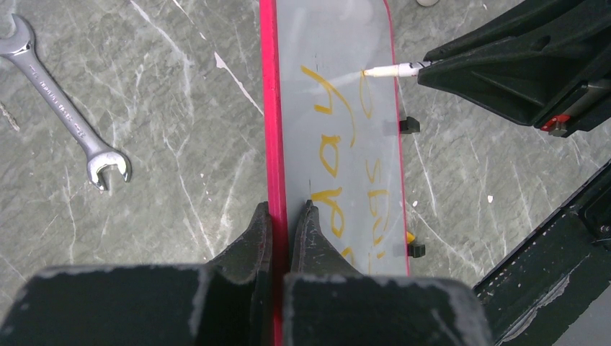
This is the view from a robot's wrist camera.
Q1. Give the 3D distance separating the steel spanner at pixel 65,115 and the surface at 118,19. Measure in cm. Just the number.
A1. 12.6

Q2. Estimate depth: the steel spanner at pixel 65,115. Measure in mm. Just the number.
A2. 341

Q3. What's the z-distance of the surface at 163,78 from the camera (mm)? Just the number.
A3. 360

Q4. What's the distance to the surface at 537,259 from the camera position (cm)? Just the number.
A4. 41.0

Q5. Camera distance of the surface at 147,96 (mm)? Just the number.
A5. 356

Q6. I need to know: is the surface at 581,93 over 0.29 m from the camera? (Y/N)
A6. N

